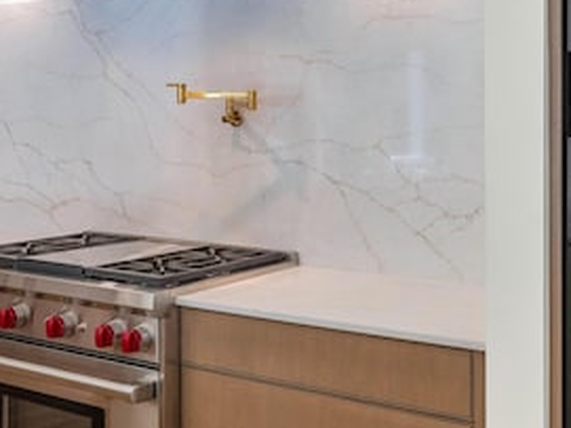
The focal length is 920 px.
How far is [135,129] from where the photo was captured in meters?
3.20

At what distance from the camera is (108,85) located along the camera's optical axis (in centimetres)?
326

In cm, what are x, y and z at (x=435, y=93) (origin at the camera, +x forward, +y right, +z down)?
(255, 41, -33)

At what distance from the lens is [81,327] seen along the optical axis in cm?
249

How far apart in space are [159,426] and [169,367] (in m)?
0.15

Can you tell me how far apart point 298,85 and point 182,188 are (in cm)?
58

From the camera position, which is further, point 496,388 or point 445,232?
point 445,232

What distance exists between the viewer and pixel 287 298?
2.34 m

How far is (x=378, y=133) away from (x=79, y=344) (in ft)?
3.37

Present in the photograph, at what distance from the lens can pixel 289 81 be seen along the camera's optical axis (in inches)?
111

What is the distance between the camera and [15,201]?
357cm

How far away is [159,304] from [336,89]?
858mm

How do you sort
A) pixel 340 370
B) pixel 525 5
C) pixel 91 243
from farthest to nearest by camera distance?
pixel 91 243 → pixel 340 370 → pixel 525 5

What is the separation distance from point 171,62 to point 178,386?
1.18 meters

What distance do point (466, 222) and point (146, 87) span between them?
49.3 inches

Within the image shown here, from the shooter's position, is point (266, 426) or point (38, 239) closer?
point (266, 426)

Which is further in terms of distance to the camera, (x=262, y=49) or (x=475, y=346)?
(x=262, y=49)

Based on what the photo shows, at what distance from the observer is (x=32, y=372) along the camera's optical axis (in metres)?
2.57

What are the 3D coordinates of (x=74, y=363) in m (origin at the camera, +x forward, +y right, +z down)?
(2.51, -0.57, 0.40)

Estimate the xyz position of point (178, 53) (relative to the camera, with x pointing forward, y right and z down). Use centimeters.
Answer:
(307, -36, -54)

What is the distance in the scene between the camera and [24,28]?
3.48m

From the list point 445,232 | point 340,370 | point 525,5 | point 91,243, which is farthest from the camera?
point 91,243

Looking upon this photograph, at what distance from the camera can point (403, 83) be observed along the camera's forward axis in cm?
260
